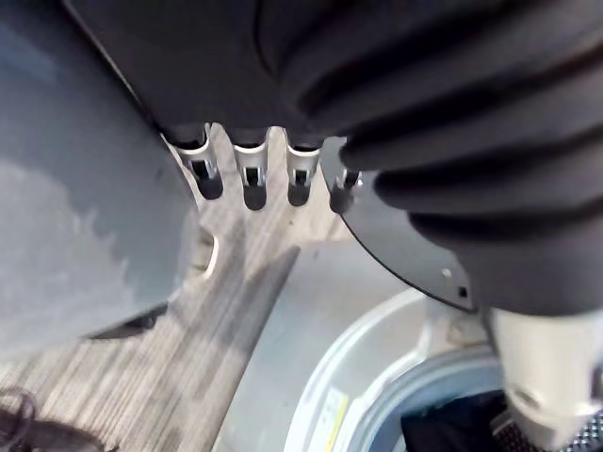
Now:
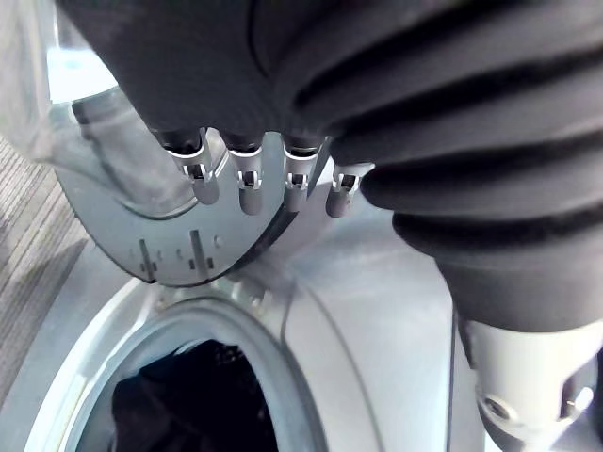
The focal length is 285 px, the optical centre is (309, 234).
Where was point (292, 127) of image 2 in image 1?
on the gripper
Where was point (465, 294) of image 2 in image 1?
on the gripper
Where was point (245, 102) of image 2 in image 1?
on the gripper
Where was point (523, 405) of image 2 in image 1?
on the gripper
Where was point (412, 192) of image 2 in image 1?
on the gripper
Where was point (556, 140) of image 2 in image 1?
on the gripper
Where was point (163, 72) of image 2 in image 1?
on the gripper
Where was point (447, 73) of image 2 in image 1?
on the gripper
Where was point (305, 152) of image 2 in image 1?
on the gripper
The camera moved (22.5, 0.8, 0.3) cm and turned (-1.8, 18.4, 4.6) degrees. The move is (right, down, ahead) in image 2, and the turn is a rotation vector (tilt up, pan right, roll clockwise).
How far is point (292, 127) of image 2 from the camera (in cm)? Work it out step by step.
Same point in image 1: it moves with the camera, so can't triangulate
Depth ≈ 8.3 cm
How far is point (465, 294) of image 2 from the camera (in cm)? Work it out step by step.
Same point in image 1: it moves with the camera, so can't triangulate
Depth ≈ 7.2 cm
